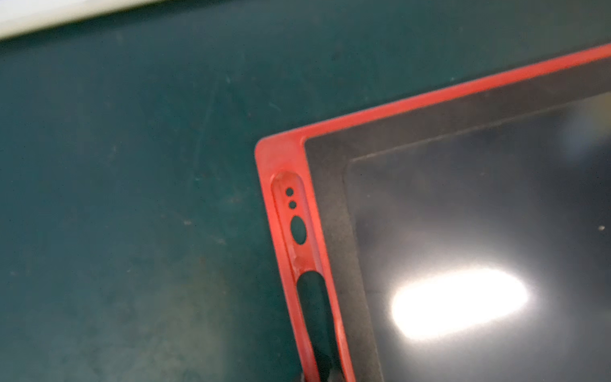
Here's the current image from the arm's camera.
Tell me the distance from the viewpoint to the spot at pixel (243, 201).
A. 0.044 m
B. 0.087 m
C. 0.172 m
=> B
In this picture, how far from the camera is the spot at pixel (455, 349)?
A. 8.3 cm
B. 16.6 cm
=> A
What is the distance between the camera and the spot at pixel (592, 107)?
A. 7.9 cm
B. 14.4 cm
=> A
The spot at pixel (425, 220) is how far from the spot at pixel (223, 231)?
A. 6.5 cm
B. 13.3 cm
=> A
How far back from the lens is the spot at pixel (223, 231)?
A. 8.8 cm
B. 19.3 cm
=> A
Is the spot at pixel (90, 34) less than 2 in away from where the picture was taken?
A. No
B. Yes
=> A
